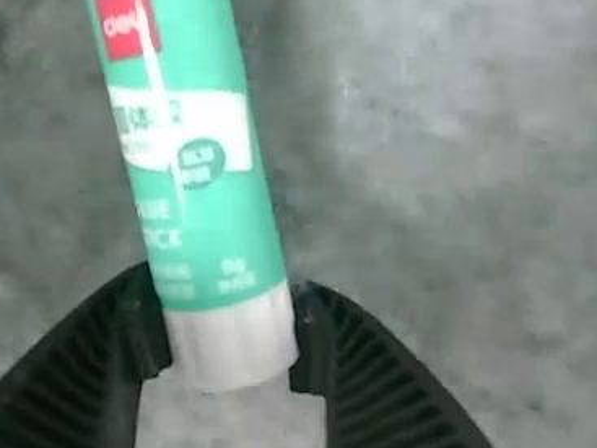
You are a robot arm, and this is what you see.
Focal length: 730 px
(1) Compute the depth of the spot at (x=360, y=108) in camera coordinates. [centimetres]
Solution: 12.9 cm
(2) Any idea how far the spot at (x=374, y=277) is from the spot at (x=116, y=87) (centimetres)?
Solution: 6.2 cm
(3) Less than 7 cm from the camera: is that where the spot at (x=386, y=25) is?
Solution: no
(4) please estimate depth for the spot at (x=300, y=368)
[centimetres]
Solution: 11.9 cm
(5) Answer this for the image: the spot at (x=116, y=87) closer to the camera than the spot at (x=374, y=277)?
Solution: yes
